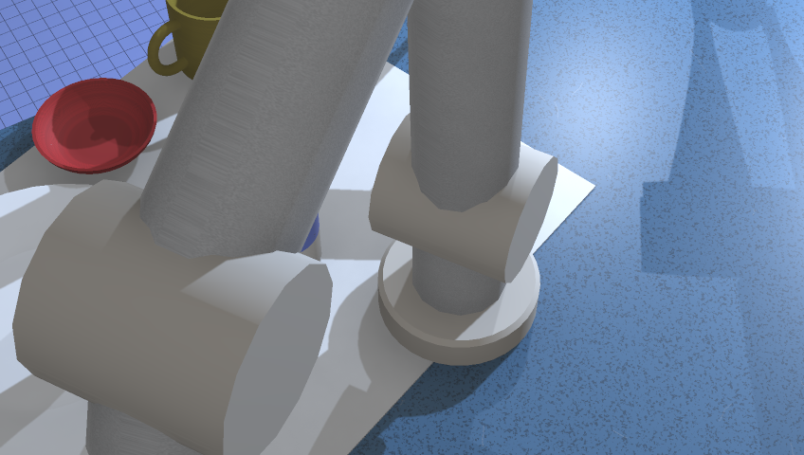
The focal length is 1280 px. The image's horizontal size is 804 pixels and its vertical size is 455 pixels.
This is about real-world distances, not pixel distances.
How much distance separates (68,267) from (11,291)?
0.527m

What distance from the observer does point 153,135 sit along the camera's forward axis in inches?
43.92

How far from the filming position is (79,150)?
112.9cm

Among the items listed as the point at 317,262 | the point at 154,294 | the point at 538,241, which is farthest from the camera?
the point at 538,241

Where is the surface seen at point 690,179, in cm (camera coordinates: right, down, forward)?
(25.2, -4.2, 111.7)

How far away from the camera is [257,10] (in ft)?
1.790

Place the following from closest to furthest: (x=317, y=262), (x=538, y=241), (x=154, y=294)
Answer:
(x=154, y=294) < (x=317, y=262) < (x=538, y=241)

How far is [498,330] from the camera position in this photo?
98.2 cm

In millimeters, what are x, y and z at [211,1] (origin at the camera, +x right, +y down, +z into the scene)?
(-180, -214, 1208)

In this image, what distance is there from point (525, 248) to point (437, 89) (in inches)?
7.70

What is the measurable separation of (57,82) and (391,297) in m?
1.393

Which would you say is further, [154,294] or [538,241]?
[538,241]

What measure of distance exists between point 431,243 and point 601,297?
204mm

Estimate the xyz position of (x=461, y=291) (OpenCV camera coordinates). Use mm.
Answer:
(45, 48, 963)

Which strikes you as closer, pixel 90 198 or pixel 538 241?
pixel 90 198

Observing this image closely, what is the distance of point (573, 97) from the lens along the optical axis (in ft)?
3.855

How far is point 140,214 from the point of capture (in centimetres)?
55.8

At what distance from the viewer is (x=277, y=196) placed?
549 mm

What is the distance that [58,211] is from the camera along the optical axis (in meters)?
1.079

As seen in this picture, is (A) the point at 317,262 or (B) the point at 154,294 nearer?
(B) the point at 154,294

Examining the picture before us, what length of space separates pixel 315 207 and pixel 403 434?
0.436m

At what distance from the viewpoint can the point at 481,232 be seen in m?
0.879

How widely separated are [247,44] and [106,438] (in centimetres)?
18.8
